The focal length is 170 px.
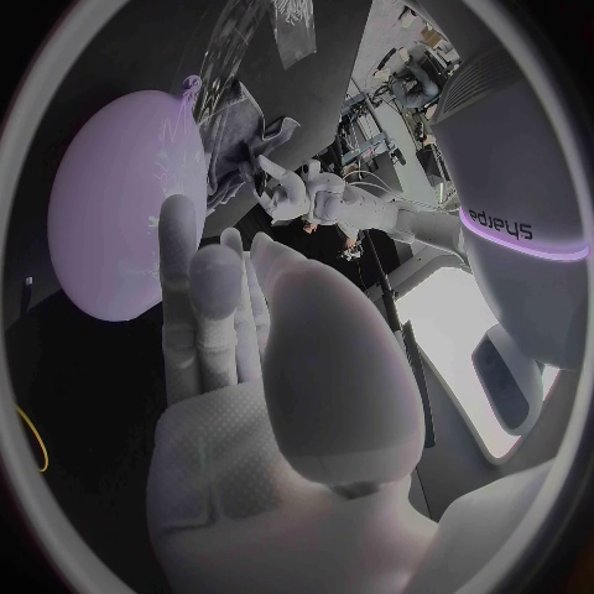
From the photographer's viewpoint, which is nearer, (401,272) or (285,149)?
(285,149)

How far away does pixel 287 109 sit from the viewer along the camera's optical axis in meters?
0.26

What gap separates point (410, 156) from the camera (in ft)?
7.32

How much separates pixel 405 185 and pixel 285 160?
10.603 ft

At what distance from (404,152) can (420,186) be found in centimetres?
59.6

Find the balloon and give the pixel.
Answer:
(118, 209)

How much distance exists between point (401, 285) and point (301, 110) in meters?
3.01

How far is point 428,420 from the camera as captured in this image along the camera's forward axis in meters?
0.35

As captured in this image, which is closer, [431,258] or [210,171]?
[210,171]

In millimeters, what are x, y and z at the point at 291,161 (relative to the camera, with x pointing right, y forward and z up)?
(-5, 500, 371)

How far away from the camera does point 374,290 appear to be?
3.07 m

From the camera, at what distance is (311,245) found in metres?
3.06

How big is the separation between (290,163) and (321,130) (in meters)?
0.14

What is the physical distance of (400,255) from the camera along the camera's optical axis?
2.89 metres

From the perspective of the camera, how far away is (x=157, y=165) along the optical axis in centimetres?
7.0

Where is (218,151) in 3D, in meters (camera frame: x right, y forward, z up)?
(-0.135, 0.240, 0.210)

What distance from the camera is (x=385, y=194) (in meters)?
1.28

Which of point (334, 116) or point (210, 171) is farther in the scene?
point (334, 116)
